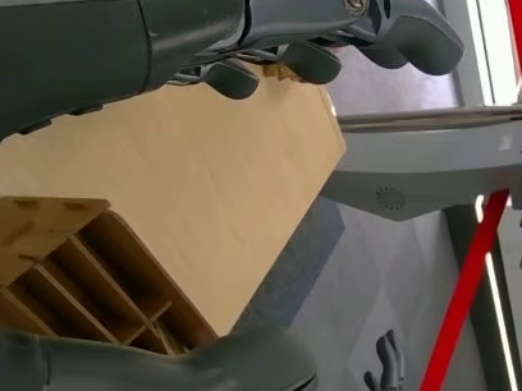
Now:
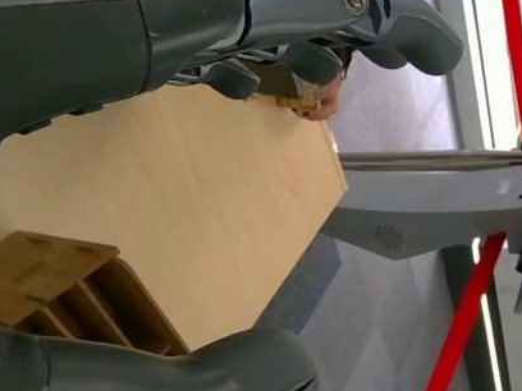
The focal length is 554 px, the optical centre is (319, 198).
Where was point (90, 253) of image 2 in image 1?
[80, 209]
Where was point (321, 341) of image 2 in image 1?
[328, 306]
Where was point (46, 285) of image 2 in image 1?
[38, 244]
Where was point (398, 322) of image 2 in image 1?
[403, 284]
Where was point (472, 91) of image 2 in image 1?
[470, 48]
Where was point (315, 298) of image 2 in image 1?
[319, 263]
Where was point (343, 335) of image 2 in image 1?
[349, 299]
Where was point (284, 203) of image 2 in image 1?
[282, 164]
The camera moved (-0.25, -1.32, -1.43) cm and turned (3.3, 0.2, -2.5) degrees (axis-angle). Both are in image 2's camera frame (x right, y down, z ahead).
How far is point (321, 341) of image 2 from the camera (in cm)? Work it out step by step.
In image 1: (328, 306)
Lens distortion: small
Without the rotation = (328, 306) rotated by (-3.3, -0.2, 2.5) degrees = (321, 340)
Shift in y = 340 - 341 = -1 px, too small to triangulate
Depth by eye ≈ 200.7 cm
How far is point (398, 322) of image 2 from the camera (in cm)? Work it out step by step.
In image 1: (403, 284)
Lens distortion: small
Without the rotation = (403, 284) rotated by (-3.3, -0.2, 2.5) degrees = (397, 321)
Shift in x = 397 - 398 = -1 px, too small to triangulate
Depth by eye ≈ 259.8 cm
